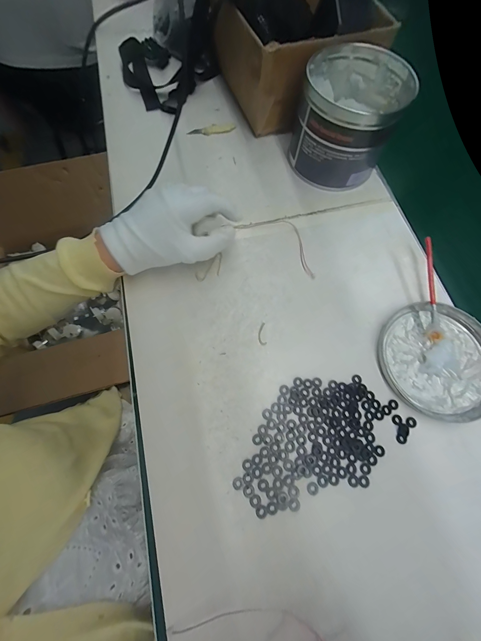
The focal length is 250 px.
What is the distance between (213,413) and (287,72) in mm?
423

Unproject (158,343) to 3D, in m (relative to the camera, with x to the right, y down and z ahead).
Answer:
(-0.092, 0.025, 0.286)

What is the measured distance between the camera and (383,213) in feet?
1.159

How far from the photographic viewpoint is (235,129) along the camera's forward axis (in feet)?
1.311

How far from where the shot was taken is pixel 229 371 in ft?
0.909

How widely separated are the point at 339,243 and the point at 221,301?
0.177 meters

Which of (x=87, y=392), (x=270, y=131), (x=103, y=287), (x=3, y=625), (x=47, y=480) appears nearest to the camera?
(x=3, y=625)

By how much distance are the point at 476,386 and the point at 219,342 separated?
0.288m

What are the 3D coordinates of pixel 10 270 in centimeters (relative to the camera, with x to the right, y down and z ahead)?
(-24.5, -5.3, 27.2)

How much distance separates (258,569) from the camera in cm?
21.8

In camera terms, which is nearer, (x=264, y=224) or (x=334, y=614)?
(x=334, y=614)

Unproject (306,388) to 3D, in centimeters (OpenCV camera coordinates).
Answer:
(7.1, 7.4, 27.4)

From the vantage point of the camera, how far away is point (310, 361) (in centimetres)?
28.4

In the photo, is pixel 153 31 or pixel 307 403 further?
pixel 153 31

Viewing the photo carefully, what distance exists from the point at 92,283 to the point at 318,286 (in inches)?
10.35

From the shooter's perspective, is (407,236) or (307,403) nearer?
(307,403)

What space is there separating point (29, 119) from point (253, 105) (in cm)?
120.1

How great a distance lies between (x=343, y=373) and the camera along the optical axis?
0.280 m

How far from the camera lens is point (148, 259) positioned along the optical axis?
0.917 feet

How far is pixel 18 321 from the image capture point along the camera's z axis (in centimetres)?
29.3

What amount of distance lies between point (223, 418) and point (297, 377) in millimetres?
90

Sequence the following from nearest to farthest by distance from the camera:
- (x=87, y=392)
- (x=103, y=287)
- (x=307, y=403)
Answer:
(x=307, y=403), (x=103, y=287), (x=87, y=392)

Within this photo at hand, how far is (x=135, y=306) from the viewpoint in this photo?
29.5cm
